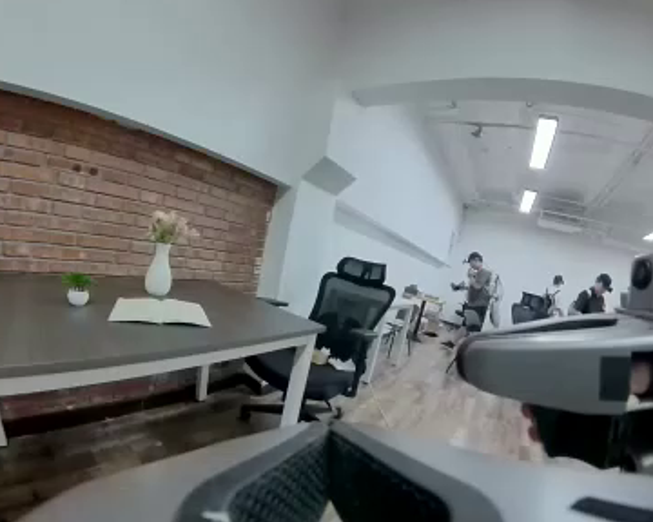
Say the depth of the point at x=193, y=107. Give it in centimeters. 115.3 cm
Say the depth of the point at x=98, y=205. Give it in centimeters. 100.3 cm
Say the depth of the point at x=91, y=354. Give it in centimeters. 44.2 cm
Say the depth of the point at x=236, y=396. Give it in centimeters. 167.2 cm
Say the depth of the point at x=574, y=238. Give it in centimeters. 448.0 cm
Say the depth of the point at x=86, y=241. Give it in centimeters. 97.4 cm
